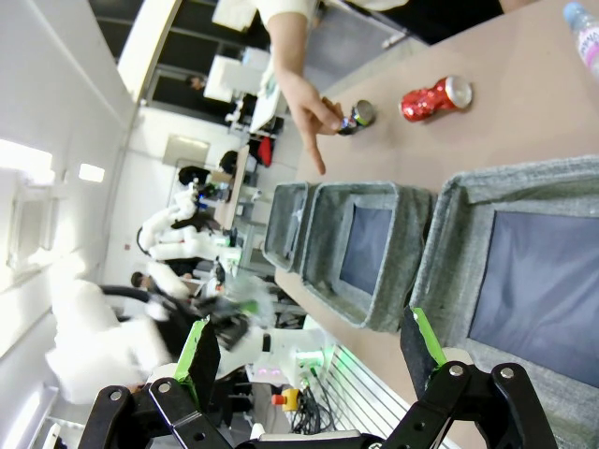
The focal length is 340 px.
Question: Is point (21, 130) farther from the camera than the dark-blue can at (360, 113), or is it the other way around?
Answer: point (21, 130)

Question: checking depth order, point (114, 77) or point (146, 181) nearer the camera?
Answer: point (114, 77)

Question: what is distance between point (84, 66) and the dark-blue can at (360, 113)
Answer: around 3.19 m

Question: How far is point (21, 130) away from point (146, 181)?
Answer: around 3.79 m

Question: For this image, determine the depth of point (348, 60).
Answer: around 3.22 m

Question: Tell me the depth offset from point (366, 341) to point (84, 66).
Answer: around 2.00 m

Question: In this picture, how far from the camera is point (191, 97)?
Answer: around 5.66 m

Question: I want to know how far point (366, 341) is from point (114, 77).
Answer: around 4.35 m

